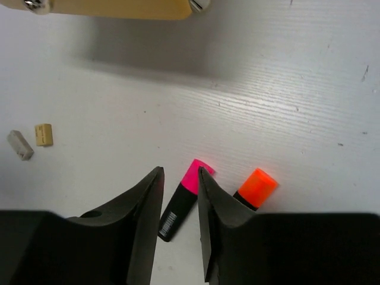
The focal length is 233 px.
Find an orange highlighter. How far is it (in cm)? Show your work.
Pixel: (257, 187)
Edge pixels: (245, 180), (266, 198)
Size in pixels = sqrt((266 - 245)^2 + (198 - 180)^2) = 28 px
Real size: about 2.7 cm
Depth = focal length * real size / size in pixels = 233 * 2.7 / 28 = 22.5 cm
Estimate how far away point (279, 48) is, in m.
0.24
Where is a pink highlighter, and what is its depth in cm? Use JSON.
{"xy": [183, 199], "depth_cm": 26.2}
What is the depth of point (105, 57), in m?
0.32
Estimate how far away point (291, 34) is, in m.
0.23
